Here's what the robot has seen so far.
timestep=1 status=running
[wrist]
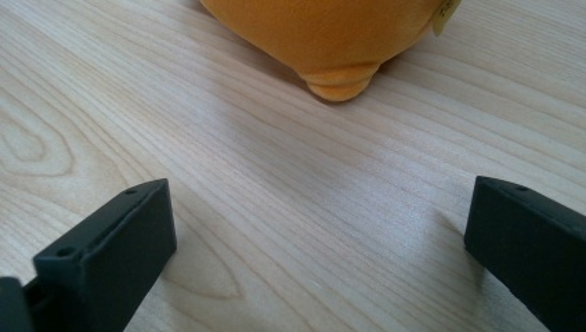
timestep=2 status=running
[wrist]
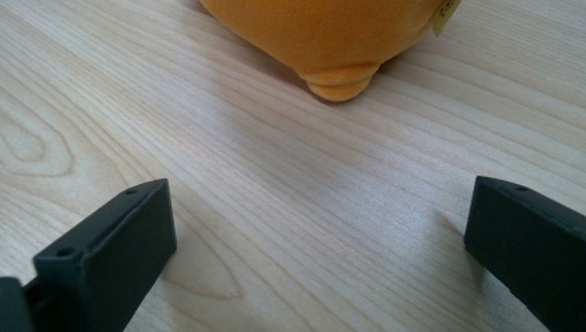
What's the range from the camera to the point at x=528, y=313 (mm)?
87 millimeters
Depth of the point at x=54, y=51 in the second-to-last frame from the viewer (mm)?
138 millimeters
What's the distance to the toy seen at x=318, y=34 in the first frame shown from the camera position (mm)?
92 millimeters
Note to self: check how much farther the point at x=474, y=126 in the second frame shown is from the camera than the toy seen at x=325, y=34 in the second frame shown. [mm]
26 millimeters
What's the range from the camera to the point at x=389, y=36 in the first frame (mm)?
93 millimeters
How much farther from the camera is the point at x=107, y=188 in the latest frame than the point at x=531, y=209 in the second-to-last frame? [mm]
42 millimeters
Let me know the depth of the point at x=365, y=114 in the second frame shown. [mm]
120 millimeters
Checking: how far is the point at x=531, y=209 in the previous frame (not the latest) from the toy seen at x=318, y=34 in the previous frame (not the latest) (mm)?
71 millimeters
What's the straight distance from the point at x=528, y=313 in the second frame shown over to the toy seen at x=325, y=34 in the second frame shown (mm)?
102 millimeters
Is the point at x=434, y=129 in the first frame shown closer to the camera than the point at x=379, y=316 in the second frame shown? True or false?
False
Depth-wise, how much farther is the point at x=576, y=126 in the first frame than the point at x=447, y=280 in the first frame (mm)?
25 millimeters
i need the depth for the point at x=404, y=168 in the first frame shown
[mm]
109 millimeters
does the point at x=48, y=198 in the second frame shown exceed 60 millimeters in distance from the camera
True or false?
True
